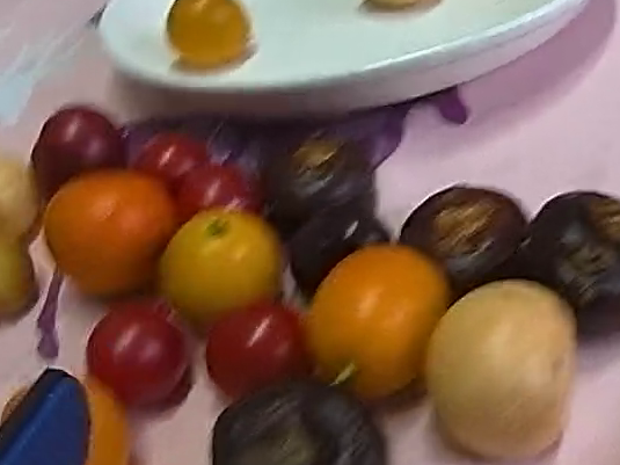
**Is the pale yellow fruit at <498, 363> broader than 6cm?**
No

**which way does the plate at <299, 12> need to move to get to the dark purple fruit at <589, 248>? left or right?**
Right

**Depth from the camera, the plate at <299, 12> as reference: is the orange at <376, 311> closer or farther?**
Closer

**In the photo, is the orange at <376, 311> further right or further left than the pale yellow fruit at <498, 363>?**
Left

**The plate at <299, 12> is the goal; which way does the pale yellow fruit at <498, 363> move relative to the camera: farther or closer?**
Farther

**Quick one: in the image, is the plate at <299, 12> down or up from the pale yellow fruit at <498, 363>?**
Up

